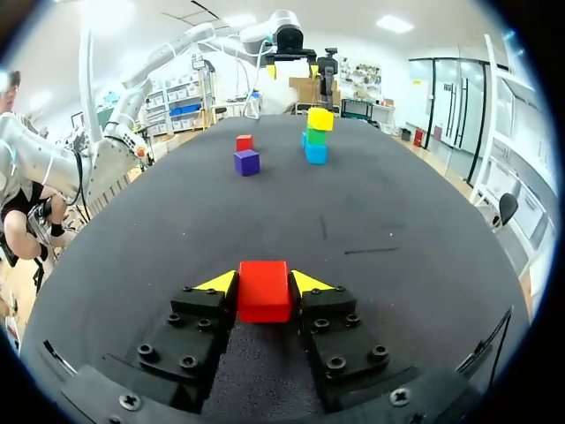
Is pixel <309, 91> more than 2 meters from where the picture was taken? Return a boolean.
True
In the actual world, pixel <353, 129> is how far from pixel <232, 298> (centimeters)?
66.1 centimeters
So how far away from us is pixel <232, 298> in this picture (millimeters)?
86 millimeters
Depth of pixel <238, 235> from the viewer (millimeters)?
178 millimeters
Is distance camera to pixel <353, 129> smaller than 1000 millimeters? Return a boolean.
True
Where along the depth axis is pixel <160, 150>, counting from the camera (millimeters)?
2702 millimeters
